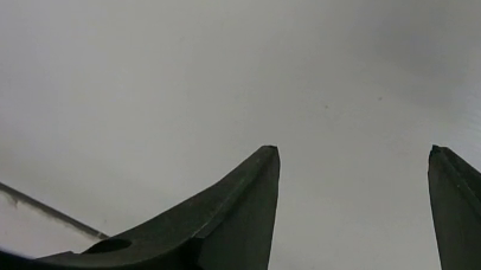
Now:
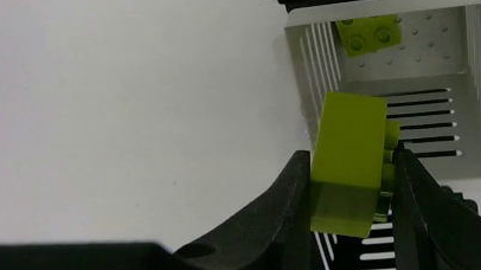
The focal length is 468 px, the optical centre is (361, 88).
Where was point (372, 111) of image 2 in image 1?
moved
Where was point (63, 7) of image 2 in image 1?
out of view
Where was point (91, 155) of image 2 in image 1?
[309, 38]
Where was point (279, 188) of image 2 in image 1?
on the gripper
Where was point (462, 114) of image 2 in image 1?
out of view
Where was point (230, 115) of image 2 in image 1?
out of view
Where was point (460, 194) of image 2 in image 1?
on the gripper
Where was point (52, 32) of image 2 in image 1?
out of view
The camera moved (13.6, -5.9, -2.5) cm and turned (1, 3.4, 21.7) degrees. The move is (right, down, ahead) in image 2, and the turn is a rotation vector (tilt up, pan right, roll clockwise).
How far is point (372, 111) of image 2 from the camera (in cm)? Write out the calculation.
In image 1: it moved, so can't triangulate
Depth ≈ 14.2 cm
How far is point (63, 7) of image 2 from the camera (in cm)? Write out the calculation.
In image 1: out of view, so can't triangulate
Depth ≈ 29.3 cm
